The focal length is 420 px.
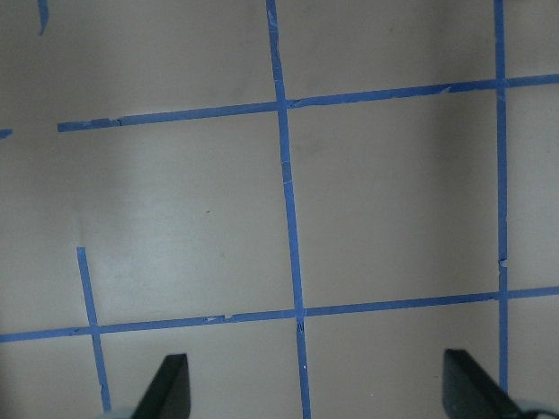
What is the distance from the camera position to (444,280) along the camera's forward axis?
0.48m

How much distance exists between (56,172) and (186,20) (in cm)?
22.3

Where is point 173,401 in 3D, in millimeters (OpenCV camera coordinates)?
(-32, 57, 125)

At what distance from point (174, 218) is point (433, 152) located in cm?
30.0

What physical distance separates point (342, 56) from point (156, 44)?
0.20 m

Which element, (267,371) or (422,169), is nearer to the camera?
(422,169)

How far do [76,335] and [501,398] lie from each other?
0.51m

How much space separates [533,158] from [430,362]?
264 millimetres

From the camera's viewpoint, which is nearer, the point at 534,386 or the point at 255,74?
the point at 255,74

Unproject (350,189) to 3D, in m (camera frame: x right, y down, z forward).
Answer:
(0.079, -0.023, 0.470)

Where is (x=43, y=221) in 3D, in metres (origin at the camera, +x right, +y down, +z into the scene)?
(-0.272, 0.014, 0.483)

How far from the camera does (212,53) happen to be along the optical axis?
0.45m

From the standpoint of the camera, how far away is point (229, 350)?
50.3 cm

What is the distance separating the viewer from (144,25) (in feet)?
1.47

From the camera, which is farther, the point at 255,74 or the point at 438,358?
the point at 438,358

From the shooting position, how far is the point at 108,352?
0.51 m

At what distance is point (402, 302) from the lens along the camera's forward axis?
0.49 metres

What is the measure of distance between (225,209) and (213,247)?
48mm

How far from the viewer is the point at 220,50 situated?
0.45 m

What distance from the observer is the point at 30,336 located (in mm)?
505

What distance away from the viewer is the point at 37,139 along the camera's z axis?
0.47 metres
